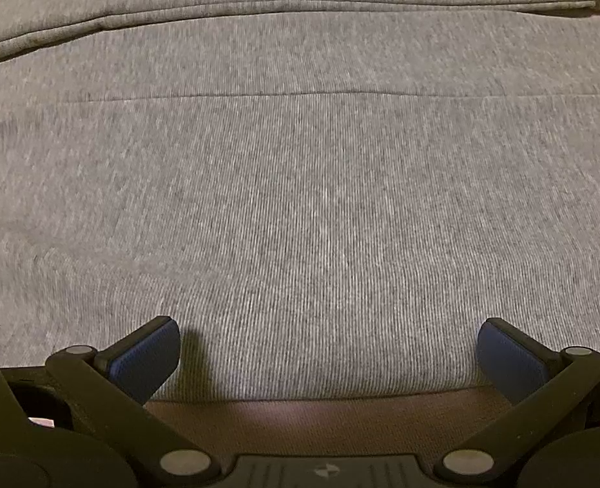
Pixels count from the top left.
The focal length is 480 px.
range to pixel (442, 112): 0.24 m.
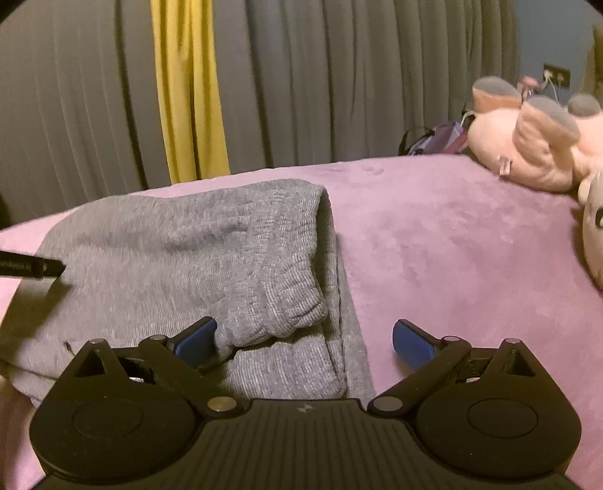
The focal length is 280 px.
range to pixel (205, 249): 0.21 m.
